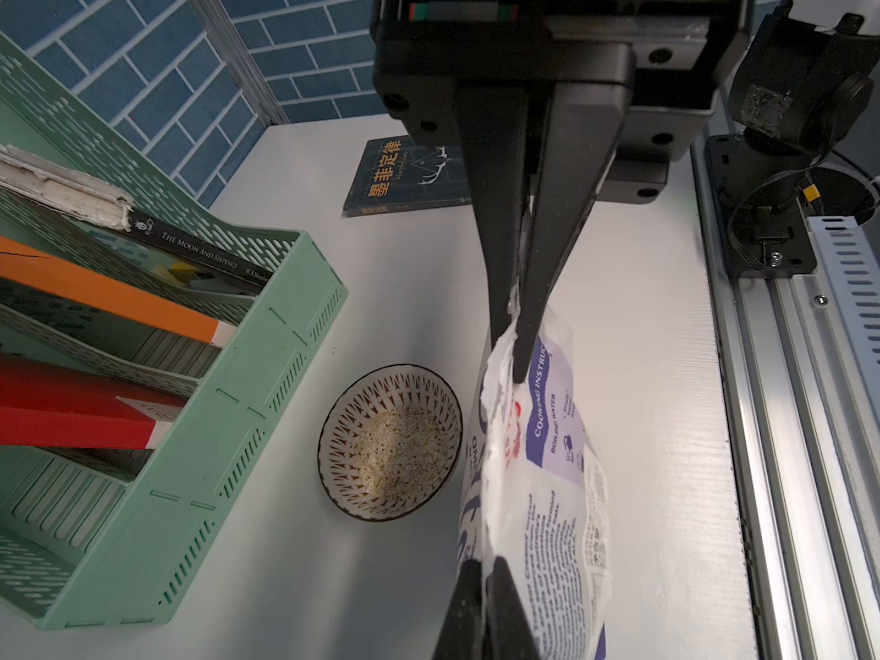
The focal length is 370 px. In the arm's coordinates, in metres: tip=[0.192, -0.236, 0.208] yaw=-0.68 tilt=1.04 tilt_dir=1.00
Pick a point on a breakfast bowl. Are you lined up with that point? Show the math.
Breakfast bowl: at (337, 434)
Spot straight below the gripper: (484, 563)
Error right in the image ≈ -0.147 m
Error up in the image ≈ 0.097 m
Image right, in the arm's axes = (cos(yaw), sin(yaw)) = (cos(-0.68), sin(-0.68)) = (0.778, -0.629)
Image up, in the arm's axes = (-sin(yaw), cos(yaw)) = (0.629, 0.778)
Move = error right · image right + error up · image up = -0.147 · (0.778, -0.629) + 0.097 · (0.629, 0.778) = (-0.053, 0.168) m
Goal = tip + move = (0.192, -0.236) + (-0.053, 0.168) = (0.139, -0.068) m
Distance to move = √((-0.053)² + 0.168²) = 0.176 m
Lined up (within 0.02 m)? 0.176 ≥ 0.02, so no
